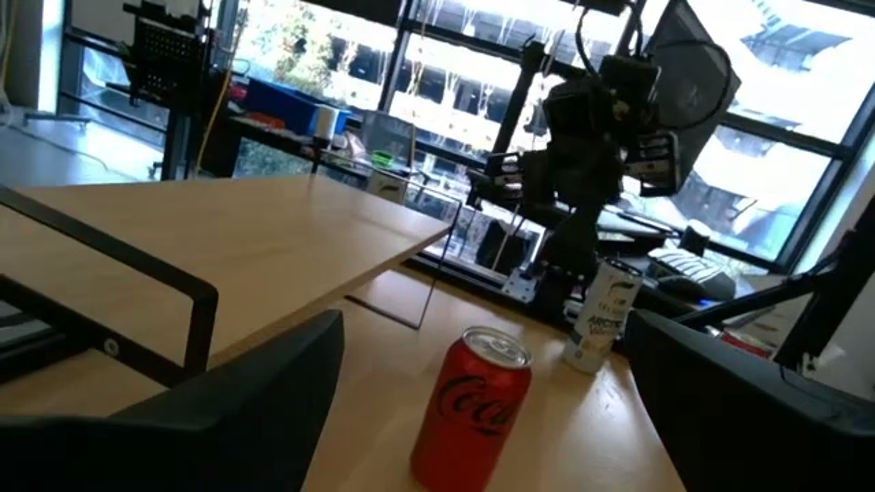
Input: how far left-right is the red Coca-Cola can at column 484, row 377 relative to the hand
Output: Centering the tool tip on the red Coca-Cola can at column 484, row 377 calls for a sideways translation of 1.9cm to the right.
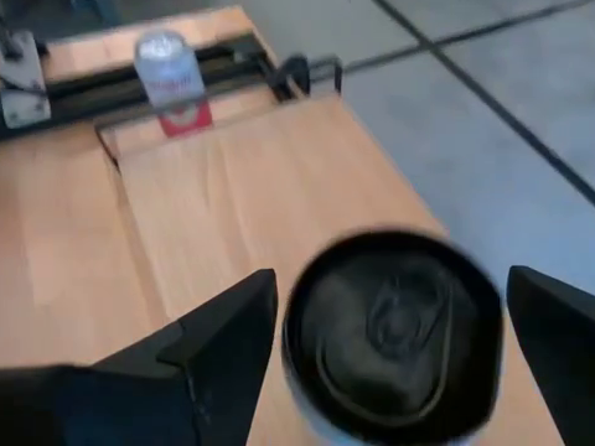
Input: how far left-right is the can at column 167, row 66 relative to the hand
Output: Centering the tool tip on the can at column 167, row 66 calls for a sideways translation of 20.9cm to the left.
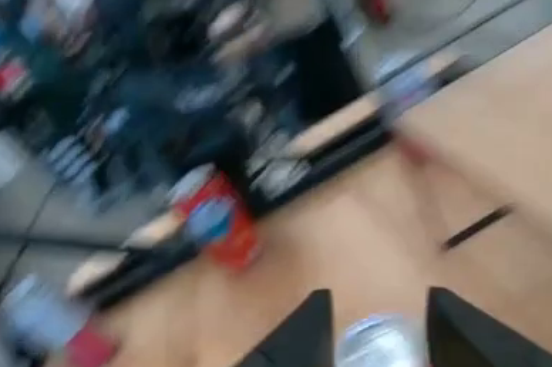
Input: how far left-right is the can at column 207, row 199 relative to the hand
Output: Centering the tool tip on the can at column 207, row 199 calls for a sideways translation of 15.3cm to the left.
